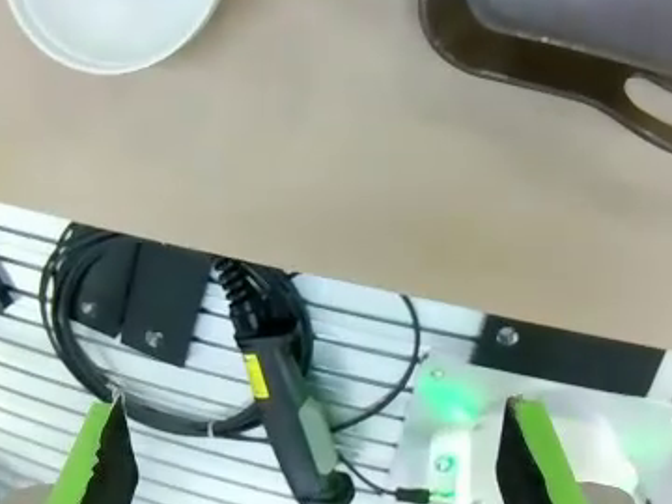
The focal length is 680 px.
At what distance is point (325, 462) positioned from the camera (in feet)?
1.785

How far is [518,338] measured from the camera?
1.652ft

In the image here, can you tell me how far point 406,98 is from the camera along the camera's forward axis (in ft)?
1.049

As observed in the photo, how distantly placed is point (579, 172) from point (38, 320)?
49.0cm

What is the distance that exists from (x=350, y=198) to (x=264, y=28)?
9.5 centimetres

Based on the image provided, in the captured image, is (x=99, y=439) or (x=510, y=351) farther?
(x=510, y=351)

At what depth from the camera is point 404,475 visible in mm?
562

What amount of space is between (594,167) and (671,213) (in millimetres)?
50

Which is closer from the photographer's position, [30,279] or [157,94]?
[157,94]

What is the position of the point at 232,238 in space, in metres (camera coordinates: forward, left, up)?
(0.362, 0.056, 0.007)

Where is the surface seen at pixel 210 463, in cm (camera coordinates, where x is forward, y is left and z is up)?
(62.0, 11.9, -20.3)

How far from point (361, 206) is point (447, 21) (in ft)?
0.342

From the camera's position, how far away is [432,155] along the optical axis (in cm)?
32.8

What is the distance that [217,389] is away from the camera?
1.902ft

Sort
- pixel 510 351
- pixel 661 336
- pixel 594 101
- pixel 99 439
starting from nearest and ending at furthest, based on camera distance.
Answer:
pixel 99 439 < pixel 594 101 < pixel 661 336 < pixel 510 351

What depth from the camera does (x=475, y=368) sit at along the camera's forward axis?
52.6 cm

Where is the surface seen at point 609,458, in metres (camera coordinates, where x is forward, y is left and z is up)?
(0.502, -0.222, -0.167)

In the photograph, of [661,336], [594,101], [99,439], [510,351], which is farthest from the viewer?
[510,351]

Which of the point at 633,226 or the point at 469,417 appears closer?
the point at 633,226

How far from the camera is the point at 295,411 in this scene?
0.523m

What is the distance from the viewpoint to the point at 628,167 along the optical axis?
315mm

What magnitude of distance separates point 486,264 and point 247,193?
13.0 centimetres

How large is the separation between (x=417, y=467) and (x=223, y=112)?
36.3cm
